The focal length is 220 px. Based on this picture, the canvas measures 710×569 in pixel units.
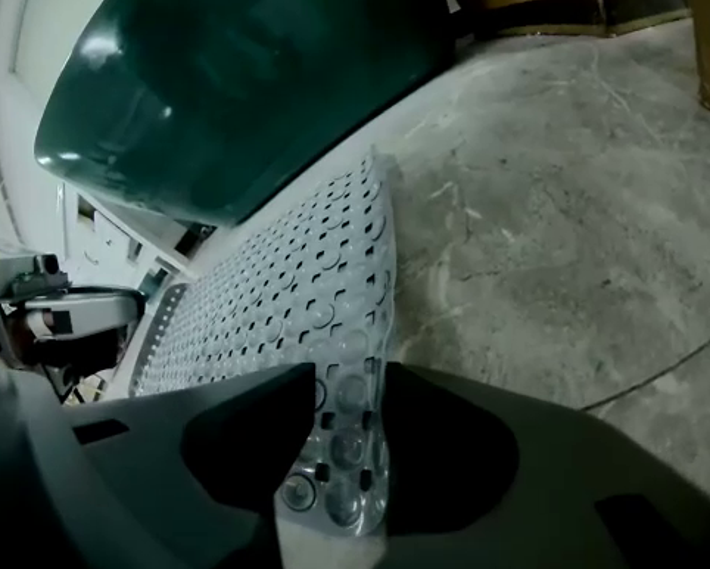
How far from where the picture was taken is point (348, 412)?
0.11 metres

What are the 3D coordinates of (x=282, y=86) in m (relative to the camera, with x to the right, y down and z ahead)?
(-0.128, -0.341, 0.287)

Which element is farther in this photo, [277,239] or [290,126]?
[290,126]

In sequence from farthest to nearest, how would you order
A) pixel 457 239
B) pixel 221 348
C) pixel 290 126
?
pixel 290 126 → pixel 221 348 → pixel 457 239

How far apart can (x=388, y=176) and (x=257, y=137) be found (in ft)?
1.05

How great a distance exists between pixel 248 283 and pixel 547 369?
0.984 feet

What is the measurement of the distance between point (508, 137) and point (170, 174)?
59.1cm

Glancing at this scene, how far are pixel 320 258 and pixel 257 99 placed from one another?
13.62 inches

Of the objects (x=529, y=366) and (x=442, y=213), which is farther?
(x=442, y=213)

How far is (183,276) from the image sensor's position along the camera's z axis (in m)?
0.83

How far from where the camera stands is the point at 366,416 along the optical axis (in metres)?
0.11

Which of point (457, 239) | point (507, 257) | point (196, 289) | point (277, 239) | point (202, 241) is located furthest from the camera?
point (202, 241)

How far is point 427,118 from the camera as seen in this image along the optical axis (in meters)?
0.24

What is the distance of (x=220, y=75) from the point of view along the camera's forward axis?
244 millimetres

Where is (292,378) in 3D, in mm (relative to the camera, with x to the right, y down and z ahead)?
(-25, 38, 86)

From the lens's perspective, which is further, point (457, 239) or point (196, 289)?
point (196, 289)

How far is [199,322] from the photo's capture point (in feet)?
1.06

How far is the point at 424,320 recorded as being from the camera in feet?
0.38

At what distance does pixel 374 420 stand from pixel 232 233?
0.61m

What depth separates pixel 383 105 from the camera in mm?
350

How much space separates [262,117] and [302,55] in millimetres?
133

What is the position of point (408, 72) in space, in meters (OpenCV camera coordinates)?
(0.104, -0.390, 0.301)

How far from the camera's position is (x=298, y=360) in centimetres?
15.1
